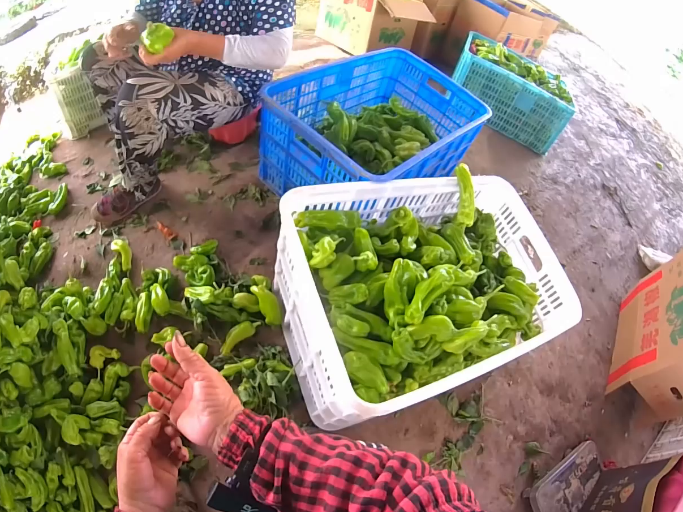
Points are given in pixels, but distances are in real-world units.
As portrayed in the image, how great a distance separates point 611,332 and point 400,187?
3.405 feet

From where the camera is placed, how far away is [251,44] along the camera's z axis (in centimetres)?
65.3

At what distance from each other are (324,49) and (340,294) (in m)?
1.513

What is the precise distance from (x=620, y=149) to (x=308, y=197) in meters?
2.549

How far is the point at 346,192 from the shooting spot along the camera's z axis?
2.215 feet

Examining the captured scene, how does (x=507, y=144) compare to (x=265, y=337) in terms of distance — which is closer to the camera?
(x=265, y=337)

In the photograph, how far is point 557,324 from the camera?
2.161ft

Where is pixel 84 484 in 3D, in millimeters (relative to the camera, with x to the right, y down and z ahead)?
(-592, 509, 498)

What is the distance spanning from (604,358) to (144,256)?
60.93 inches

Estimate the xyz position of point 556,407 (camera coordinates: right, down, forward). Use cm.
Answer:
(67.1, 45.2, 84.9)

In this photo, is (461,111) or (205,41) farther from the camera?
(461,111)

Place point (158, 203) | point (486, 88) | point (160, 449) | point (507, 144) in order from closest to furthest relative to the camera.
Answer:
point (160, 449) < point (158, 203) < point (486, 88) < point (507, 144)

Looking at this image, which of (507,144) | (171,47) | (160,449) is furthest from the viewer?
(507,144)

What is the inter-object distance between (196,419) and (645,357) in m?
1.195

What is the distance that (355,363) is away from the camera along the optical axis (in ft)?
1.875

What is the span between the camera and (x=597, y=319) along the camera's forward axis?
39.80 inches

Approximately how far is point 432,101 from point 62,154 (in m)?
1.411

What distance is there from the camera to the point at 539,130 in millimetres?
1363

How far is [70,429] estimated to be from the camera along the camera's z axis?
0.517 metres

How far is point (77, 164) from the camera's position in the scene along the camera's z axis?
1000 millimetres

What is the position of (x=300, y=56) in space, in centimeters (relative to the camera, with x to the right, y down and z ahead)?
(-19.8, -101.4, 154.3)

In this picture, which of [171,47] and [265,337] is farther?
[265,337]

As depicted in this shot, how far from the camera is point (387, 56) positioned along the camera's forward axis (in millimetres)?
1057
